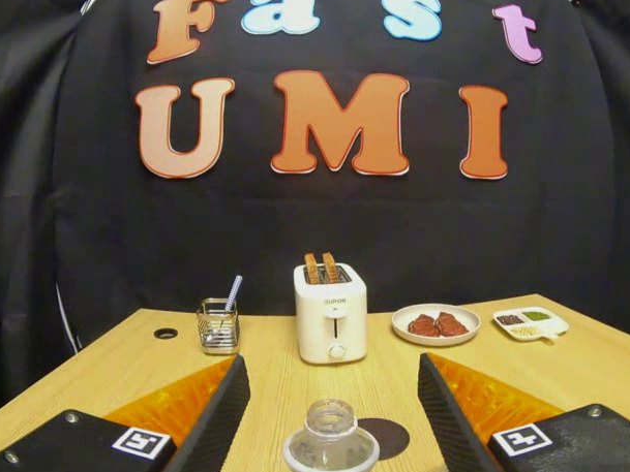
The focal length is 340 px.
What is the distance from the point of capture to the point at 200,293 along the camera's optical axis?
2.551ft

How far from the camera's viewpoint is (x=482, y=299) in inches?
31.93

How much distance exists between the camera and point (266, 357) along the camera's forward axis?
523 millimetres

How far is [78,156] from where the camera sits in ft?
2.323

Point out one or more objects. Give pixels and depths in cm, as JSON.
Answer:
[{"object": "toaster", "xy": [331, 313], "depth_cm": 47.6}, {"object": "table", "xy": [595, 367], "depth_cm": 36.2}, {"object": "straw", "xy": [233, 293], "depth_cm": 56.6}, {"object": "plate", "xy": [403, 329], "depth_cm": 60.4}, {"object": "bottle", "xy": [331, 465], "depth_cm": 14.7}, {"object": "dark coaster", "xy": [388, 437], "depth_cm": 33.2}]

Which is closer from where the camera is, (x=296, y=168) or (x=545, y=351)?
(x=545, y=351)

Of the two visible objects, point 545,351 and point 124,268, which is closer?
point 545,351

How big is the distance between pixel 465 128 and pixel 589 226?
1.832 feet

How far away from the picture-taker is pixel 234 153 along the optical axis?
0.732m

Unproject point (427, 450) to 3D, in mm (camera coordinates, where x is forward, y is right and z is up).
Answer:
(298, 123, -287)

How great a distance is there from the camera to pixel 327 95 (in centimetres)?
71.8

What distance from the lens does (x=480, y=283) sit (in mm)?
805

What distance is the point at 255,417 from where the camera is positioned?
1.219 feet

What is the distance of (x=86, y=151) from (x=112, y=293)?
427 mm

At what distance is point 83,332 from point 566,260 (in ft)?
4.661

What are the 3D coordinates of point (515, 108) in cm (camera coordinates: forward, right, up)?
(75.0, 54.7, 39.6)

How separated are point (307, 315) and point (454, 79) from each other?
73.9 cm
